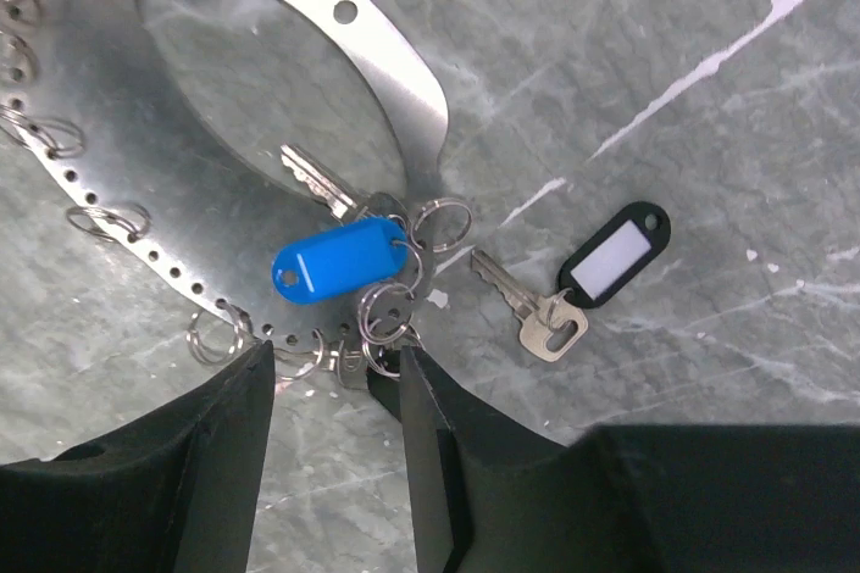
end effector tip to the blue-tagged key located at (332, 262) distance = 4.4 cm
remaining stroke from fingertips to the black-tagged key located at (627, 244) = 5.8 cm
lateral move to align with the black-tagged key located at (627, 244) = 10.5 cm right
